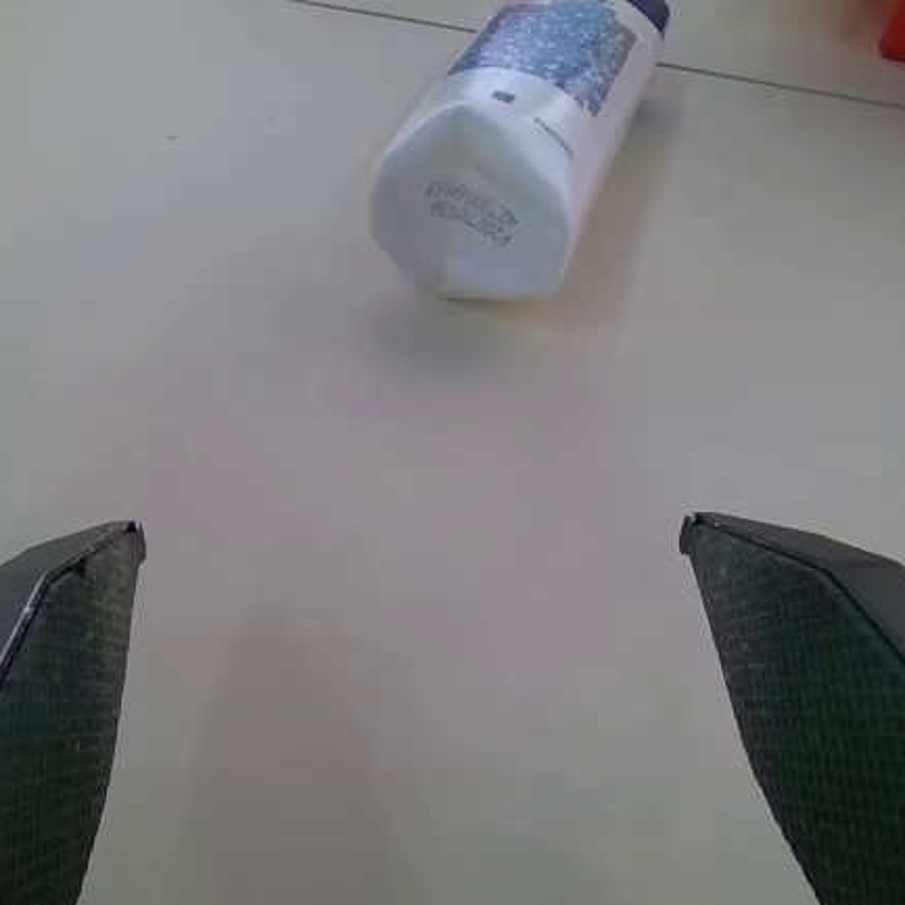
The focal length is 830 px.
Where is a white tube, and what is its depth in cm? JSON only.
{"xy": [519, 145], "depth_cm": 16.0}
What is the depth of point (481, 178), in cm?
16.4
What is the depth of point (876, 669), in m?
0.066
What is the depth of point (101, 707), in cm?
8.2
